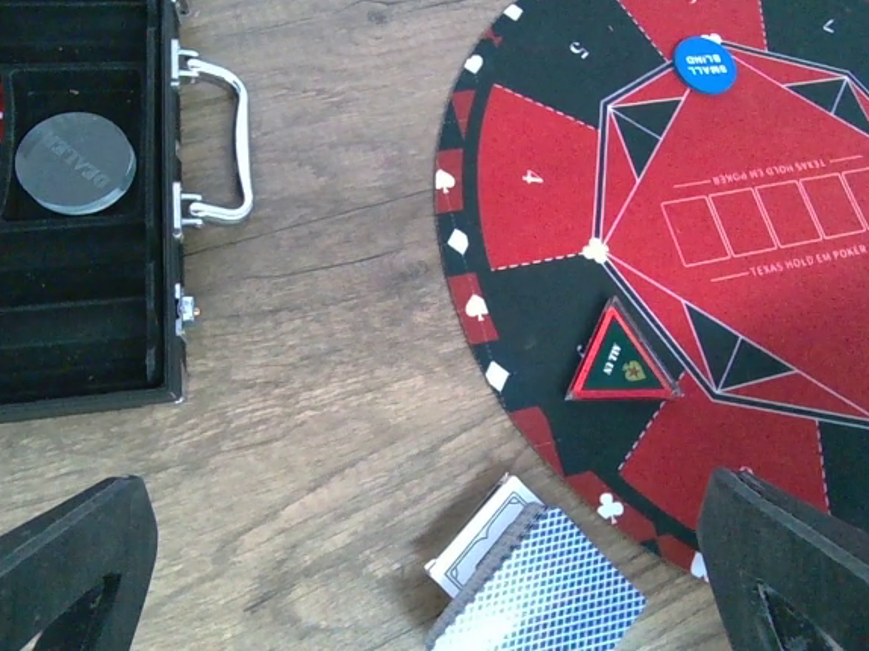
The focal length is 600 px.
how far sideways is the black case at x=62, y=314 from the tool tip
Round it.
Left 0.18 m.

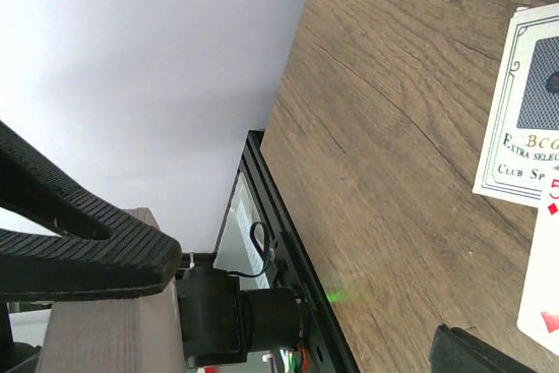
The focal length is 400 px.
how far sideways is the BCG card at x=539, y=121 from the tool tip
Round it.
Right 0.12 m.

